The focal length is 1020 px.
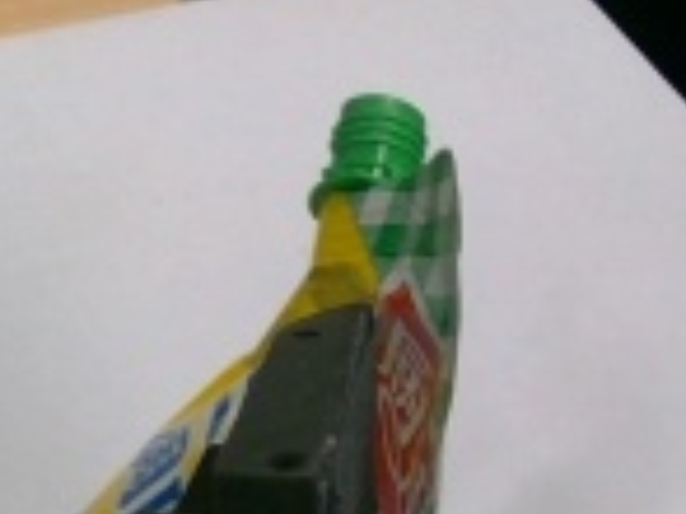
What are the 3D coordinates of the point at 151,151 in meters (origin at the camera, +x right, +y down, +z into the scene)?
(-0.071, -0.039, 0.402)

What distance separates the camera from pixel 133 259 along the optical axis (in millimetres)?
367

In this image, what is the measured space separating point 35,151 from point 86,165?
18mm

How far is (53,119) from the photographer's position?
0.39m

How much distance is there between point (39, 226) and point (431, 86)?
0.720ft

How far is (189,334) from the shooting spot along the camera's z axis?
358 millimetres

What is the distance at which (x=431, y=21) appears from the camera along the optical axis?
0.54 meters

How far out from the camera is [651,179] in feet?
1.77

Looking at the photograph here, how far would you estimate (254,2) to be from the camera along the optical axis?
485 millimetres

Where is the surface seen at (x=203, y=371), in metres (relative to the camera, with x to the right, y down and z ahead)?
(-0.047, 0.039, 0.350)

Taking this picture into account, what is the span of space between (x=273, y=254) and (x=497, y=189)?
0.439 feet

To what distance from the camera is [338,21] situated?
0.51 m

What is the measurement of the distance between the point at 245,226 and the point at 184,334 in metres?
0.06

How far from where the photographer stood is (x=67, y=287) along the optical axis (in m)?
0.35

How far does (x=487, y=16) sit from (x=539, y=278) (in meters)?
0.18

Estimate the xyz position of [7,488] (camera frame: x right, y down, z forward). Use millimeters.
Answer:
(-96, 67, 297)

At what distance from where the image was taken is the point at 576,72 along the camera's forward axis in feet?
1.88
